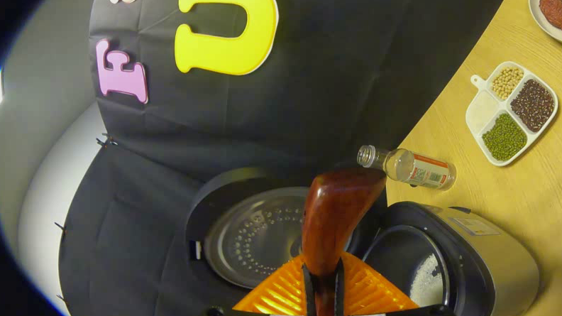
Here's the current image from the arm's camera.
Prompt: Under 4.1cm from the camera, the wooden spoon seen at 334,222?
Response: nope

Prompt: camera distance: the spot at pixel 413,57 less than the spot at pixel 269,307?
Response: nope

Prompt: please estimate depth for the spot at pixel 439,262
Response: 14.7cm

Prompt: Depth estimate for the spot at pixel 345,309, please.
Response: 7.3cm

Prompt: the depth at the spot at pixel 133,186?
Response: 105.6cm

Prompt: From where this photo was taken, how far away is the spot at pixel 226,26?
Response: 49.1cm

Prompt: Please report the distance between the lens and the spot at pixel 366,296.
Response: 8.0cm

